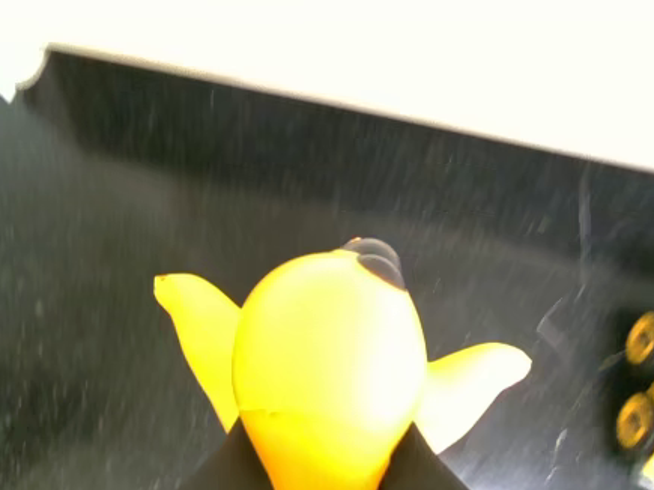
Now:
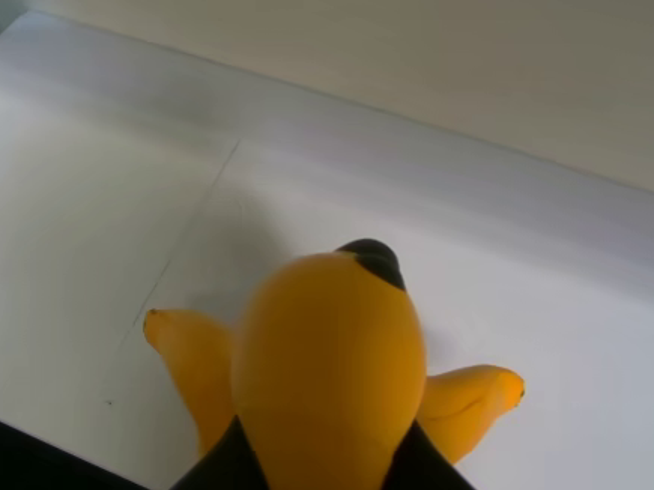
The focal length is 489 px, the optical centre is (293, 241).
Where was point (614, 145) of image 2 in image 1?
out of view
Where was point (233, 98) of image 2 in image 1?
out of view
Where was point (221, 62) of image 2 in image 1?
out of view
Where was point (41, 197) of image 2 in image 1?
out of view
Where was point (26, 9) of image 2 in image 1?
out of view
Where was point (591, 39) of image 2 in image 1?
out of view
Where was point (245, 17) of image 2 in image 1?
out of view
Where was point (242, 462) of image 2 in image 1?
on the gripper
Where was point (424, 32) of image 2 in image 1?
out of view
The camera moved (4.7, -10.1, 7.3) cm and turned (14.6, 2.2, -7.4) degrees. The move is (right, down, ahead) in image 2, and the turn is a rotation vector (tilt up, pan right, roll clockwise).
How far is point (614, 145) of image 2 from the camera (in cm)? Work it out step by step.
Match in image 1: out of view, so can't triangulate
Depth by eye ≈ 21.7 cm
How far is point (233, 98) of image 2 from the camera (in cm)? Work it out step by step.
Match in image 1: out of view, so can't triangulate
Depth by eye ≈ 25.6 cm
